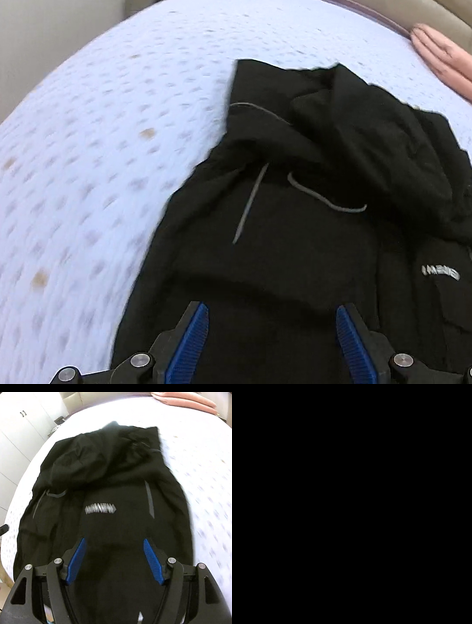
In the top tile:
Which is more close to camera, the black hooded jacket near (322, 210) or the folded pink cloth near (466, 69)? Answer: the black hooded jacket
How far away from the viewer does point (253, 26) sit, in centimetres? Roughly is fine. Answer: approx. 69 cm
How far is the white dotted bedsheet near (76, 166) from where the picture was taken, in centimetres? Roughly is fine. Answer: approx. 33 cm
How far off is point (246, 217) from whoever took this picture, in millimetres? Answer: approx. 266 mm
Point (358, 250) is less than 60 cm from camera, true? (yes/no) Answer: yes
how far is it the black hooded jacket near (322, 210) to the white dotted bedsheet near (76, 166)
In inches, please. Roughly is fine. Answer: approx. 13 in
